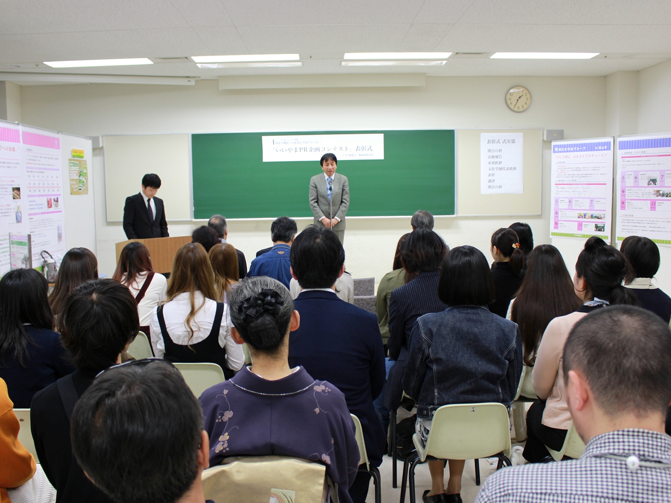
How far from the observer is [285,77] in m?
6.42

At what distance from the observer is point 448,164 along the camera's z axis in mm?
6755

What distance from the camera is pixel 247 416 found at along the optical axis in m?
1.20

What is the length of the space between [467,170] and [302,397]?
6020 millimetres

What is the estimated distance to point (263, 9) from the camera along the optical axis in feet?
13.4

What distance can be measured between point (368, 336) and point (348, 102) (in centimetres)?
535

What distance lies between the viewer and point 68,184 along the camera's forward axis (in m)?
5.85

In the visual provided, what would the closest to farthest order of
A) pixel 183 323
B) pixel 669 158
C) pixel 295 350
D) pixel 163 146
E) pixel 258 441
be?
pixel 258 441 → pixel 295 350 → pixel 183 323 → pixel 669 158 → pixel 163 146

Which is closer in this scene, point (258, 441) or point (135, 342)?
point (258, 441)

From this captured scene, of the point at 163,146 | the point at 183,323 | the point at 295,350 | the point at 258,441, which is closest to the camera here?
the point at 258,441

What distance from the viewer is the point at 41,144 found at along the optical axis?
517cm

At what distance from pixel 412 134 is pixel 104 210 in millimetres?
4308

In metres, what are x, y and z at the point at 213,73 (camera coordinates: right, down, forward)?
(-1.52, -2.21, 6.16)

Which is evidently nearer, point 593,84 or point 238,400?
point 238,400

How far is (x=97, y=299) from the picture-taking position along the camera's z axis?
4.70 ft

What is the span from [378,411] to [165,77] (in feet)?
17.2

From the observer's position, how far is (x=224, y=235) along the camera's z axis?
15.4 feet

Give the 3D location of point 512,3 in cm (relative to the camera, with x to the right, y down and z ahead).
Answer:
(143, -201, 409)

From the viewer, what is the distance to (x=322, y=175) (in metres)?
6.24

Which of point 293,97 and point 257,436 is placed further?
point 293,97

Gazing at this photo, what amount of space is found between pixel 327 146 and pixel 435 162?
1.46 metres

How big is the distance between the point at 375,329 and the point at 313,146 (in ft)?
16.9

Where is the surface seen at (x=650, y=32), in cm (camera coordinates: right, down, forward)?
(301, -210, 486)
